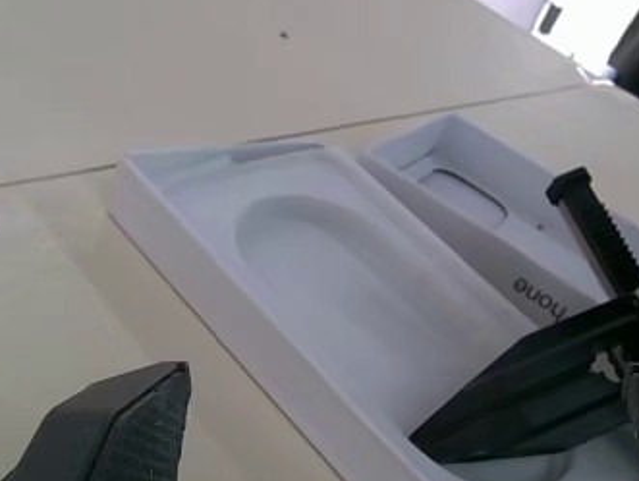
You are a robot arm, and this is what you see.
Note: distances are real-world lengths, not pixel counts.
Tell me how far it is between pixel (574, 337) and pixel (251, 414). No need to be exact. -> 3 inches
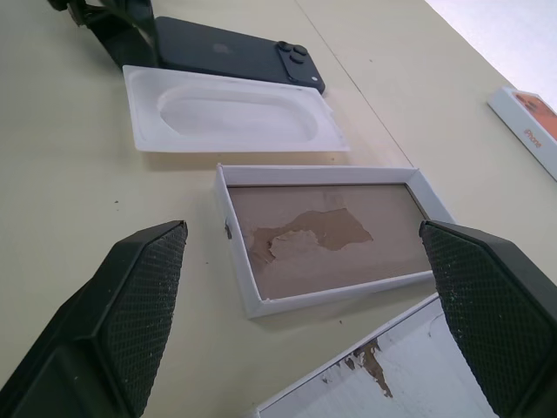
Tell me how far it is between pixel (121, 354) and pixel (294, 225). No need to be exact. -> 7 inches
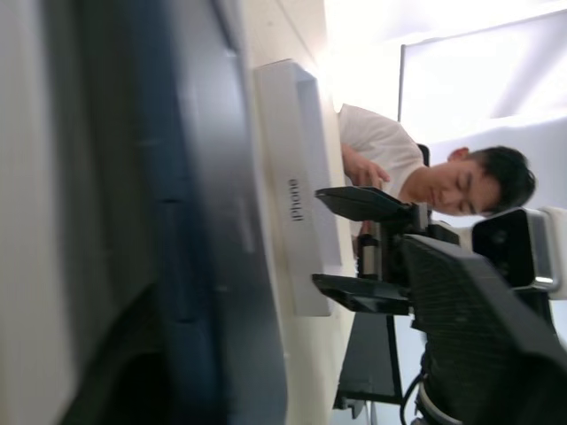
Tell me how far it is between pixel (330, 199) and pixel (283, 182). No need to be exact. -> 4 inches
